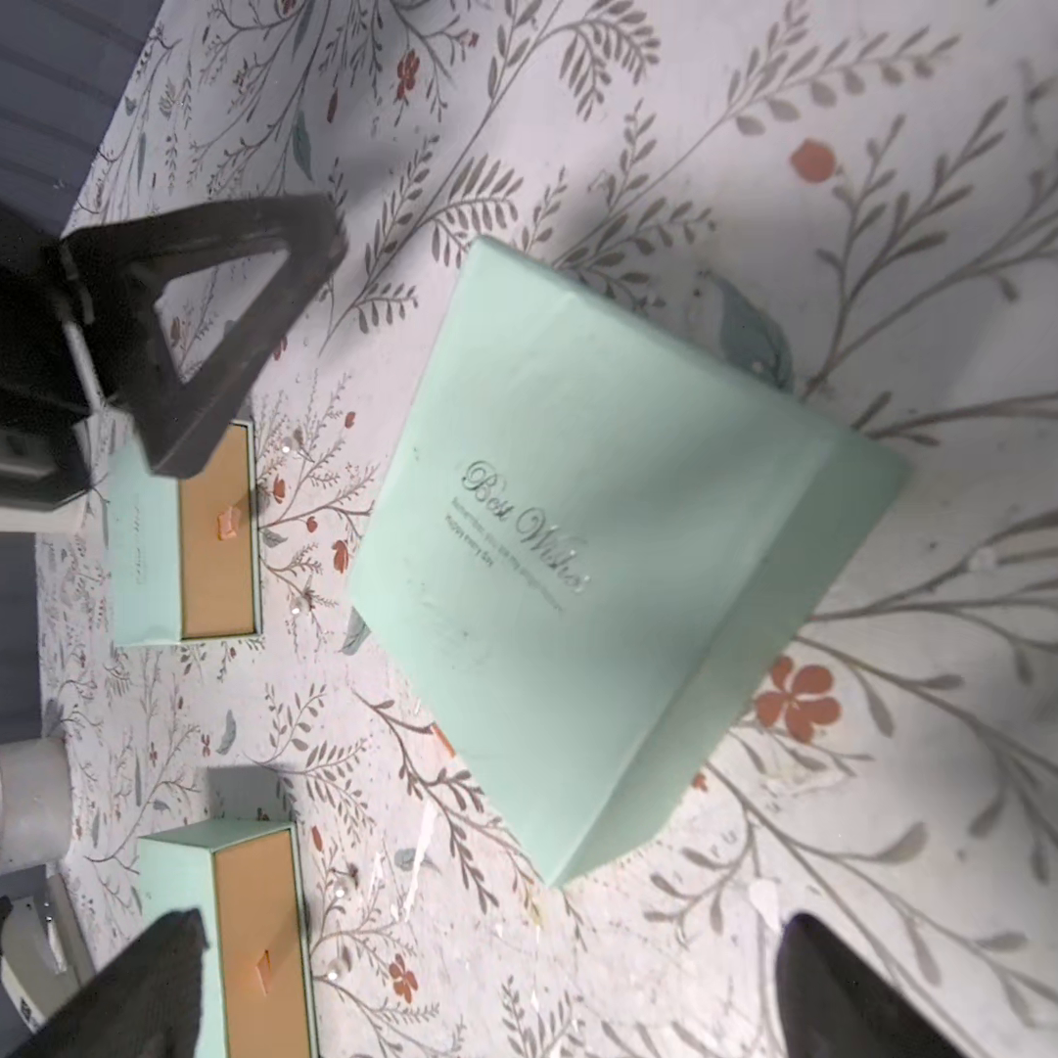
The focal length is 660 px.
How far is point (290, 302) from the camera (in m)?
0.167
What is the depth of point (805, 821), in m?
0.129
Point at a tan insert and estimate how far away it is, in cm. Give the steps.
Location: (258, 907)
Opposite edges: (223, 977), (302, 971)
Apparent size = √((302 − 223)² + (977 − 971)²) = 79 px
Real size ≈ 3.0 cm
Distance = focal length × real size / apparent size = 660 × 3.0 / 79 = 25.1 cm
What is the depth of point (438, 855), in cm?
20.9
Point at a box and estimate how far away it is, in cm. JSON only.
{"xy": [623, 511], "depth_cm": 11.6}
